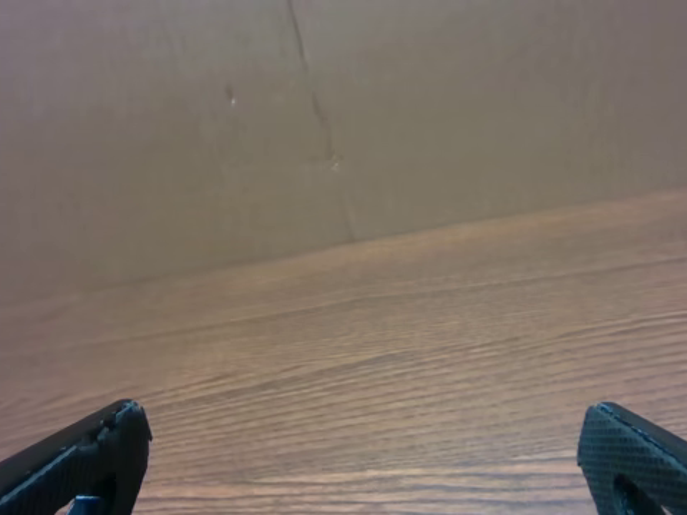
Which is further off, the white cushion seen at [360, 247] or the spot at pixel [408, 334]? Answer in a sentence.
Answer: This image doesn't seem to have a white cushion in it.
Point to the brown wall.
Answer: [341, 115]
